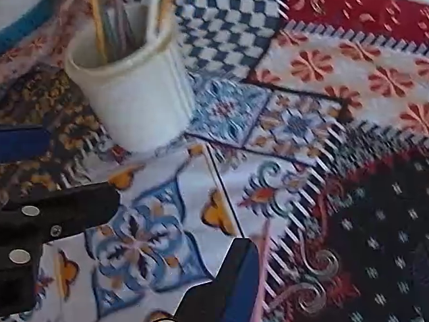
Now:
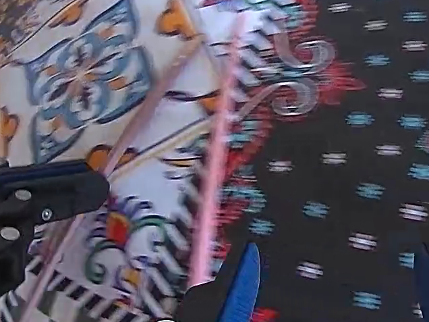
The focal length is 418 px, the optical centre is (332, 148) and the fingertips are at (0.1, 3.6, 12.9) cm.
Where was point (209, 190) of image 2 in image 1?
out of view
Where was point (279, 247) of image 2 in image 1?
out of view
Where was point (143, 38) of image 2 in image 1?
[190, 224]
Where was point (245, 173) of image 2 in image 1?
out of view
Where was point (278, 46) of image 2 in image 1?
[299, 254]
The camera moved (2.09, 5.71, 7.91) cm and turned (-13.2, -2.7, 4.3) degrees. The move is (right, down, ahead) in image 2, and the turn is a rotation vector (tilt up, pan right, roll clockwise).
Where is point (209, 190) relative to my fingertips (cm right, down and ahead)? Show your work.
Same point in image 1: out of view, so can't triangulate
Depth by eye ≈ 17.1 cm
Right of the camera ≈ -5.2 cm
Down from the camera ≈ 1.8 cm
Offset = (right, down, depth) - fingertips = (-5.2, 1.8, 17.1) - (0.1, 3.6, 12.9) = (-5.3, -1.8, 4.2) cm
Between the fingers? no
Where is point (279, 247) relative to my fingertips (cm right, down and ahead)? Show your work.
Same point in image 1: out of view, so can't triangulate
Depth by eye ≈ 15.8 cm
Right of the camera = (x - centre x) · depth / focal length = (279 - 332) · 15.8 / 418 = -2.0 cm
Down from the camera = (y - centre y) · depth / focal length = (247 - 148) · 15.8 / 418 = 3.7 cm
Offset = (right, down, depth) - fingertips = (-2.0, 3.7, 15.8) - (0.1, 3.6, 12.9) = (-2.1, 0.1, 2.9) cm
Between the fingers? no
